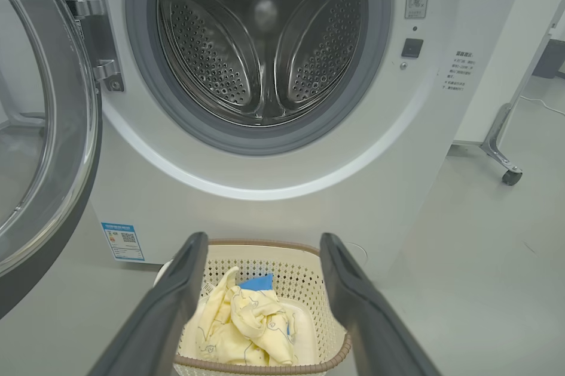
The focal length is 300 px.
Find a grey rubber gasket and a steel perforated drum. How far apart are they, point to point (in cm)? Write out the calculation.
Grey rubber gasket: at (263, 142), depth ≈ 45.4 cm
Steel perforated drum: at (266, 55), depth ≈ 40.3 cm
Difference in the image plane ≈ 11.0 cm
Depth difference = 45.4 - 40.3 = 5.1 cm
Total distance = √(difference in the image plane² + depth difference²) = √(11.0² + 5.1²) = 12.1 cm
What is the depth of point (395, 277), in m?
0.655
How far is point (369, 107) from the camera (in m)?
0.406
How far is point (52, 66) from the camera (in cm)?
28.6
